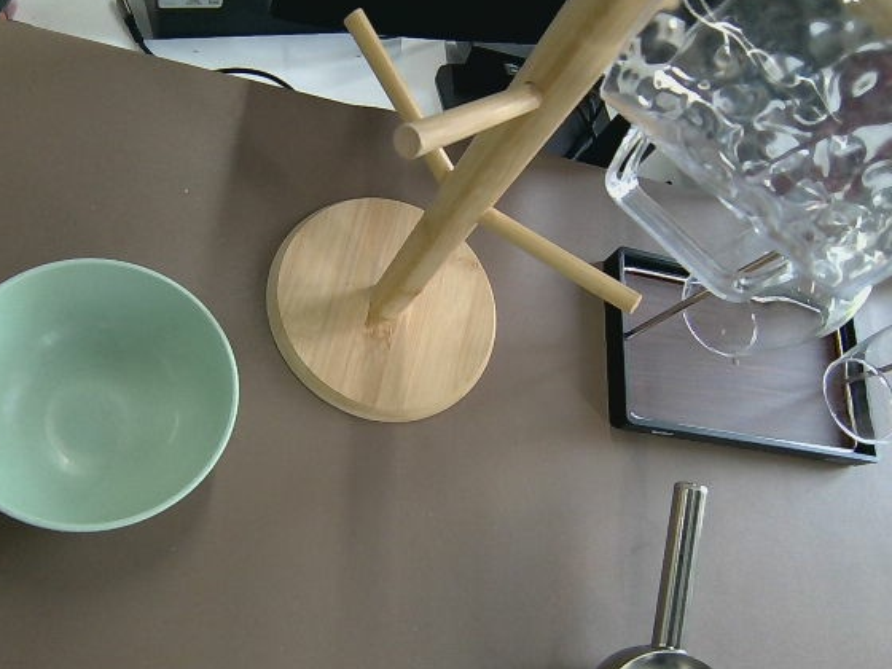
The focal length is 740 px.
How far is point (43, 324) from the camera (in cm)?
37.1
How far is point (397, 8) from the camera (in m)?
0.490
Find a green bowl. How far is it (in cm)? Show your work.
Location: (86, 386)
Opposite edges: (86, 260), (86, 529)
Span in pixels = 529 - 260 = 269 px
True span: about 13.1 cm
Depth = focal length * true span / span in pixels = 740 * 13.1 / 269 = 36.0 cm
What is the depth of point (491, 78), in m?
0.660
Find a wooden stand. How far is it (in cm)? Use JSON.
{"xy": [379, 303], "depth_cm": 44.1}
